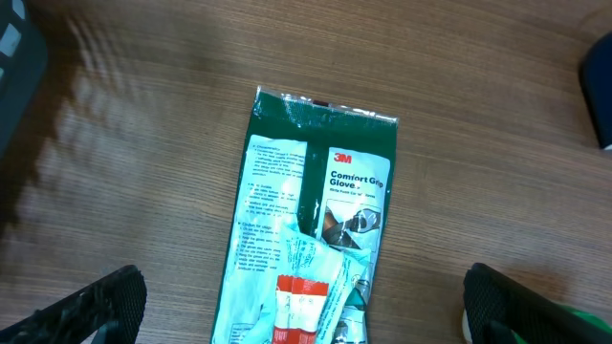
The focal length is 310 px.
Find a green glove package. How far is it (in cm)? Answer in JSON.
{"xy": [313, 197], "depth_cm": 26.7}
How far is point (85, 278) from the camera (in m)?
0.24
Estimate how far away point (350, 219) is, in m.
0.27
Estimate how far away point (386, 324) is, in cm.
27.3
